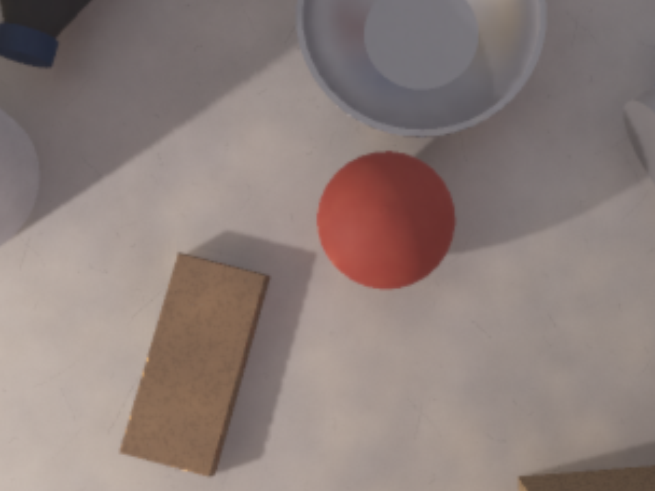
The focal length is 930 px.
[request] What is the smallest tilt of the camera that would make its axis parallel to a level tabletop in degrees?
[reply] 82
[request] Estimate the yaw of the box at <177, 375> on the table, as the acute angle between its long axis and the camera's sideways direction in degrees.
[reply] 75
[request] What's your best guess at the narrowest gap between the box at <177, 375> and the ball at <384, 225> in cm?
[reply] 3.5
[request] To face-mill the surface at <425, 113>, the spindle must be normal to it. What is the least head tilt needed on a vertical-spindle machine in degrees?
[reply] 38
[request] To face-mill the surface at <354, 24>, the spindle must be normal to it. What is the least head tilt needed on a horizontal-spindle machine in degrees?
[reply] 62
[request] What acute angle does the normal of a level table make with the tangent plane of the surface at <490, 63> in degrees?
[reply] 58
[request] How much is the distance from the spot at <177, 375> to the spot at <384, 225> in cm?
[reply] 13.5
